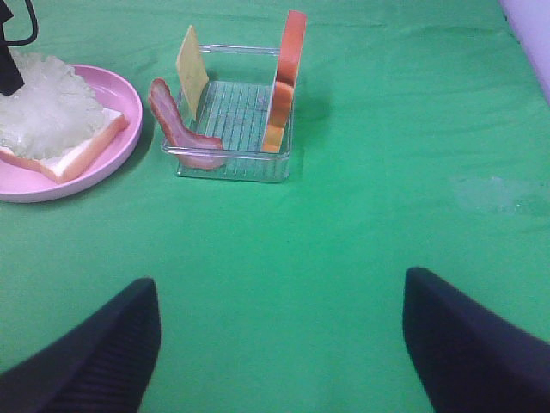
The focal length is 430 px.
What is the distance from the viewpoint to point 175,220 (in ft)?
1.408

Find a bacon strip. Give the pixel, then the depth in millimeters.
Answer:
(176, 129), 452 millimeters

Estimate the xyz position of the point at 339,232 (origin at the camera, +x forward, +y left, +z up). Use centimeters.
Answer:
(42.4, -6.4, -4.1)

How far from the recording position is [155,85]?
42.3 centimetres

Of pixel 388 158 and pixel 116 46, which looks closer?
pixel 388 158

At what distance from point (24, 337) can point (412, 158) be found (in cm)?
41.5

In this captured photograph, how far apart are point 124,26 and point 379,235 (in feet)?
1.635

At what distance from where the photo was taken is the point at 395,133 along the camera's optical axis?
20.35 inches

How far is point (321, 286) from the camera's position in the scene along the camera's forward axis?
1.269 ft

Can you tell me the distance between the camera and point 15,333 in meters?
0.355

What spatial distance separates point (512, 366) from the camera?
78 millimetres

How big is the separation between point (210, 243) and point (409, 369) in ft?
0.668

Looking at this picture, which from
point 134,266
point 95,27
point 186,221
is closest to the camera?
point 134,266

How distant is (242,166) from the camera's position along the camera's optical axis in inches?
18.32

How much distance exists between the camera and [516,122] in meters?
0.533

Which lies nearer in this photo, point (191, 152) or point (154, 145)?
point (191, 152)

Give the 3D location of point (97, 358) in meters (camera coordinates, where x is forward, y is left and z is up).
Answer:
(0.090, 0.037, -0.035)

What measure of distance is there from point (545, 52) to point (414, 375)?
0.497 metres
